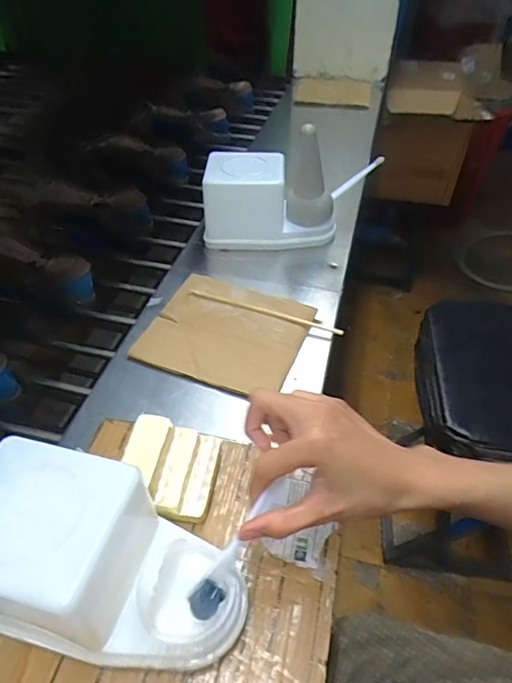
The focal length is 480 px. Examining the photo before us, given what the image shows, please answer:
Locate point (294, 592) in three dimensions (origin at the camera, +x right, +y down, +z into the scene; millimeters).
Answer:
(29, 190, 362)

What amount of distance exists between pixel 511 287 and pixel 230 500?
2.022 meters

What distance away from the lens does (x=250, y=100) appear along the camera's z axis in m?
1.184

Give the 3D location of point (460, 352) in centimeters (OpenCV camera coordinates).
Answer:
(36.9, 1.9, 86.0)

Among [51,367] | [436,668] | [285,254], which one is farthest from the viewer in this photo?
[285,254]

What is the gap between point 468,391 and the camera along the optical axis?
0.790 m

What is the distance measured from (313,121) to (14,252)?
0.851m

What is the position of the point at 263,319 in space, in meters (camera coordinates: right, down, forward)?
(0.009, -0.027, 0.580)

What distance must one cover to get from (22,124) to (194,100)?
475 millimetres

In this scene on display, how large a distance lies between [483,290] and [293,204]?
1700mm

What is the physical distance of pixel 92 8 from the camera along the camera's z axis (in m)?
1.045

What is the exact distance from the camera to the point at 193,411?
0.492 m

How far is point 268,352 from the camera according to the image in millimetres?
543

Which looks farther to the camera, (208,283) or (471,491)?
(208,283)

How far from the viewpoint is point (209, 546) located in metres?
0.369

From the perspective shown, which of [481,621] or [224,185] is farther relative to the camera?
[481,621]

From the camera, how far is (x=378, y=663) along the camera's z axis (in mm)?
421

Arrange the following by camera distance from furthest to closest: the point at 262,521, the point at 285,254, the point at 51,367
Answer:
the point at 285,254
the point at 51,367
the point at 262,521

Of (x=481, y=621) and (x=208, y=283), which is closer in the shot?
(x=208, y=283)

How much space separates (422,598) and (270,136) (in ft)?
3.783

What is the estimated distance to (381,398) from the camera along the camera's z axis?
156.9 cm

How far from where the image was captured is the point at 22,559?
27.8 cm

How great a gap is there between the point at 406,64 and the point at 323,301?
3.465 ft
